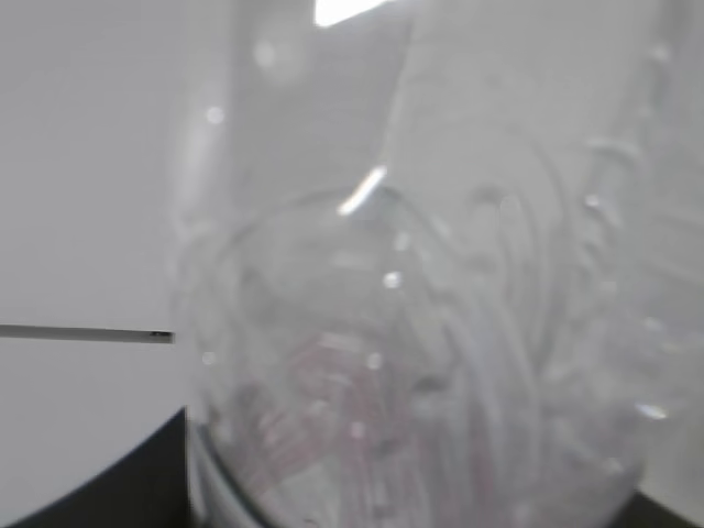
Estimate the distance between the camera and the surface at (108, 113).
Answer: 36.4 centimetres
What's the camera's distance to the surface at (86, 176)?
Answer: 35.8 centimetres
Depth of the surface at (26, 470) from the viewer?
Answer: 36.0 centimetres
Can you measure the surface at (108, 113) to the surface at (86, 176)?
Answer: 4.5 centimetres
